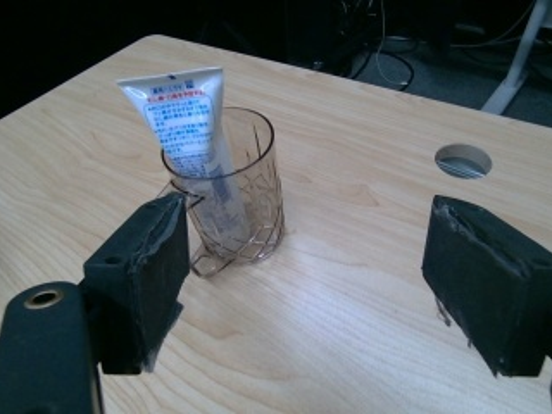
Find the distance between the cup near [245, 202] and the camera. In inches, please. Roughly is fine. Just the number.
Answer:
10
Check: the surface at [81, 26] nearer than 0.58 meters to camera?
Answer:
nope
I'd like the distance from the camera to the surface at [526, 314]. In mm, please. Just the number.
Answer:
68
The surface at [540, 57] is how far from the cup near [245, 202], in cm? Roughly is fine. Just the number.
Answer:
186
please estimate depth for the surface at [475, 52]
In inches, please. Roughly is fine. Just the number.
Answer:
65
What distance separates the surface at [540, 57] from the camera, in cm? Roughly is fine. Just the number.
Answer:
157
